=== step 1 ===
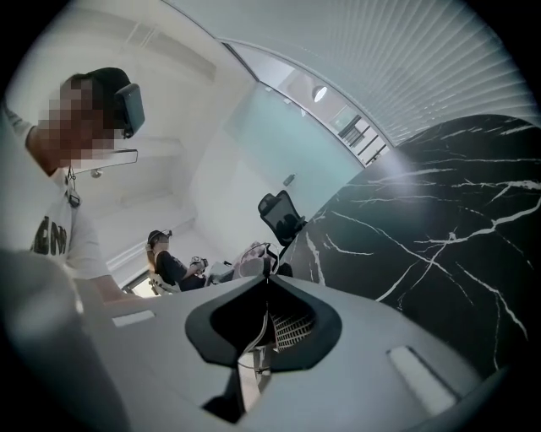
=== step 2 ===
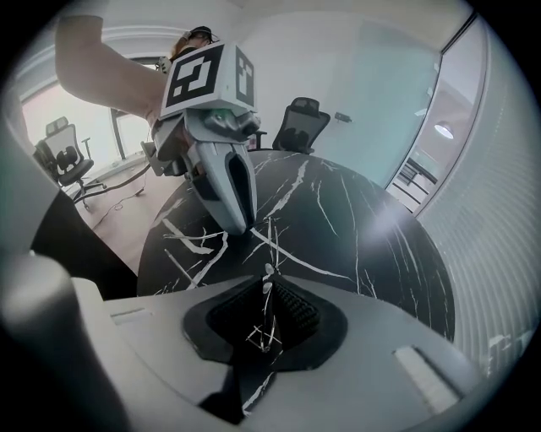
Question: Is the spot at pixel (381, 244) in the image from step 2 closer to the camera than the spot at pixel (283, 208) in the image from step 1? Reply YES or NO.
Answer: YES

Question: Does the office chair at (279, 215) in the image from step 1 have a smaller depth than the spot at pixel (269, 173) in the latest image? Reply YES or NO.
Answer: NO

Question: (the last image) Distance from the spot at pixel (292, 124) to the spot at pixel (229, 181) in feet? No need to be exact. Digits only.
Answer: 5

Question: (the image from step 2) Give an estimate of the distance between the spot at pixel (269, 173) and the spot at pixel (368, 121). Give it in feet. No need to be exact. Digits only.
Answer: 5

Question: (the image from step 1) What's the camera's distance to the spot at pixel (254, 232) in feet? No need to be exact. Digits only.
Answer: 7

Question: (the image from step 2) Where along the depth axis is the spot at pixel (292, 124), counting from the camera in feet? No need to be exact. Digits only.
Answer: 4

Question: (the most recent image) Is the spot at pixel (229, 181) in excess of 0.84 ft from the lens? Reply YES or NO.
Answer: NO

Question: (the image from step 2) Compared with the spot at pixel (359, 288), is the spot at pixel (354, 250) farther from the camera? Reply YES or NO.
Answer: YES

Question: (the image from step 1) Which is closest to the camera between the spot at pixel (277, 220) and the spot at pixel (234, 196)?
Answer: spot at pixel (277, 220)

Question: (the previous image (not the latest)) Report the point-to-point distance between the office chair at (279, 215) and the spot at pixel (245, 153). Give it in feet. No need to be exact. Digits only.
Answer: 4

